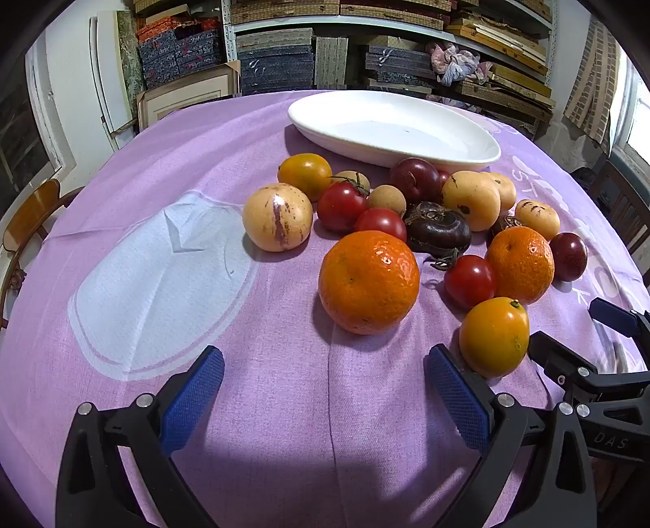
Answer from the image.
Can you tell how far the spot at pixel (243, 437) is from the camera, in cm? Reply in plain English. The estimated depth of the spot at pixel (243, 437) from the camera is 9.0 cm.
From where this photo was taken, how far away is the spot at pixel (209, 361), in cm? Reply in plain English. The spot at pixel (209, 361) lies at roughly 9.5 cm from the camera.
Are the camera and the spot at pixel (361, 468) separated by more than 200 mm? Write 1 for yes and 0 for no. 0
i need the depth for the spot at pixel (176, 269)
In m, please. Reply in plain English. The spot at pixel (176, 269) appears at a camera distance of 0.147 m.
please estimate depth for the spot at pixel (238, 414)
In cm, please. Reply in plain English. From where the picture was taken, the spot at pixel (238, 414) is about 9.7 cm away.
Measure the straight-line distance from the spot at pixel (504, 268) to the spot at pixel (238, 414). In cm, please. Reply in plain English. The direct distance between the spot at pixel (504, 268) and the spot at pixel (238, 414) works out to 15.3 cm.
